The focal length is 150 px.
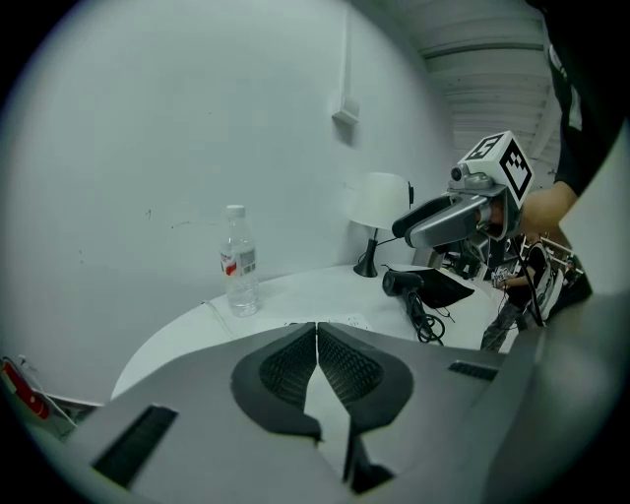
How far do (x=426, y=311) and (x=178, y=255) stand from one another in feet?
2.243

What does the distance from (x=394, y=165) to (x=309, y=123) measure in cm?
49.4

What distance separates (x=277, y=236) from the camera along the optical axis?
0.430m

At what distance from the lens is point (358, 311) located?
0.354m

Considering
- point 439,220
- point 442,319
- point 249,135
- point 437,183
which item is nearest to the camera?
point 439,220

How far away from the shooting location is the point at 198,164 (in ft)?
0.840

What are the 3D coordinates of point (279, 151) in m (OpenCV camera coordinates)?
(-0.098, -0.271, 0.348)

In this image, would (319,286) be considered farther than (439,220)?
Yes

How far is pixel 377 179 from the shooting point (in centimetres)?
41.3

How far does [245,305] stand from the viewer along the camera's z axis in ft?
0.920

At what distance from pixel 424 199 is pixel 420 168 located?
0.259m

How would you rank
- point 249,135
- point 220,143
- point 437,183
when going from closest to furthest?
1. point 220,143
2. point 249,135
3. point 437,183

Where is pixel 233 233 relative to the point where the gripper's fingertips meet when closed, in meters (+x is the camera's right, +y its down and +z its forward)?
(-0.145, -0.084, 0.121)

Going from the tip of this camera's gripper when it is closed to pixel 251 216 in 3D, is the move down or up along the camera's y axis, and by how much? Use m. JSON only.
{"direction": "up", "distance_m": 0.148}

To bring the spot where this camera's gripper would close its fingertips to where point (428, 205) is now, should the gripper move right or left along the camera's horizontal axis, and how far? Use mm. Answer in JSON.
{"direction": "right", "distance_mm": 162}

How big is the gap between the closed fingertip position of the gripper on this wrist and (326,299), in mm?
289

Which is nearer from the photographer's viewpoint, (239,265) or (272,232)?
(239,265)

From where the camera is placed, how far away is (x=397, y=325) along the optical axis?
308mm

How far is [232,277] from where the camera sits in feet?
0.804

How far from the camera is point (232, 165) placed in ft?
0.987

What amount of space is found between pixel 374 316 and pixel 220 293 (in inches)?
16.64

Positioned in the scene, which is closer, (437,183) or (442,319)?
(442,319)

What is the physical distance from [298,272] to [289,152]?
1.252 ft

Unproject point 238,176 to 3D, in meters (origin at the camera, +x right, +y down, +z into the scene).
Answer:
(-0.188, -0.185, 0.318)

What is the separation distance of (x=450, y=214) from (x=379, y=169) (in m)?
0.601

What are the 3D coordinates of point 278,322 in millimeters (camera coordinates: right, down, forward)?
(-69, 131, 256)

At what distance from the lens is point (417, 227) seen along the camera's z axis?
5.28 inches
